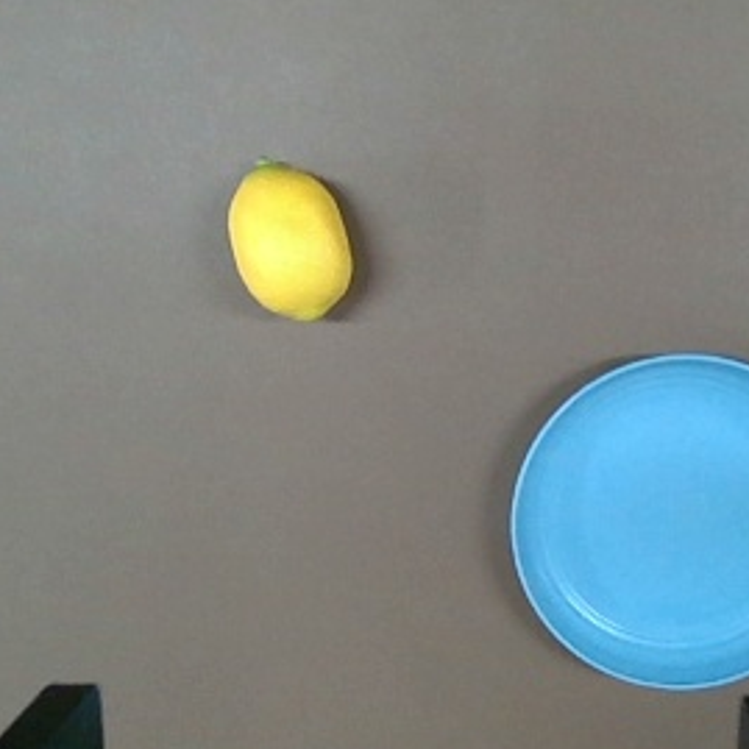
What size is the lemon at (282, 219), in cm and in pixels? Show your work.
True span ≈ 9.2 cm
Opposite edges: (266, 159), (311, 319)
Span in the image = √((311 − 266)² + (319 − 159)²) = 166 px
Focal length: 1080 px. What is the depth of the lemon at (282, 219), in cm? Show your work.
Depth = focal length × true span / span in the image = 1080 × 9.2 / 166 = 59.9 cm
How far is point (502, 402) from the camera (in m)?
0.641
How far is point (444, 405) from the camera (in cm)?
64.1
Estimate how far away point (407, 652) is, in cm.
65.9
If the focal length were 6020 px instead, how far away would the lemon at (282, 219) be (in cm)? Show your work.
Depth = focal length × true span / span in the image = 6020 × 9.2 / 166 = 333.6 cm
